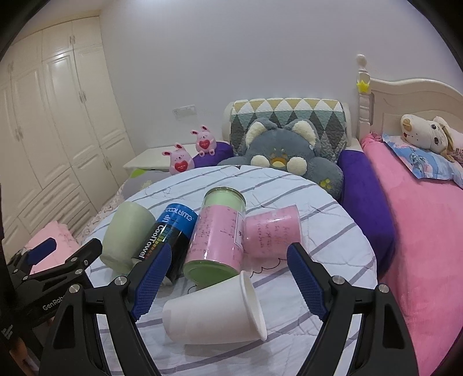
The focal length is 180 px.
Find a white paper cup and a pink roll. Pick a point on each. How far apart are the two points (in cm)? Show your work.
White paper cup: at (214, 312), depth ≈ 12.2 cm
Pink roll: at (272, 231), depth ≈ 19.9 cm
Offset in the image plane ≈ 8.2 cm
Depth offset = 19.9 - 12.2 = 7.7 cm
Total distance = √(offset in the image plane² + depth offset²) = √(8.2² + 7.7²) = 11.2 cm
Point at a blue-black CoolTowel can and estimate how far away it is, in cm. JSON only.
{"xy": [173, 224], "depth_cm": 23.1}
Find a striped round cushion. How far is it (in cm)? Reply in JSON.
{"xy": [333, 231], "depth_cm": 23.0}
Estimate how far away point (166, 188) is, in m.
0.429
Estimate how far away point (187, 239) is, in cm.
23.1
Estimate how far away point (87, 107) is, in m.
1.228
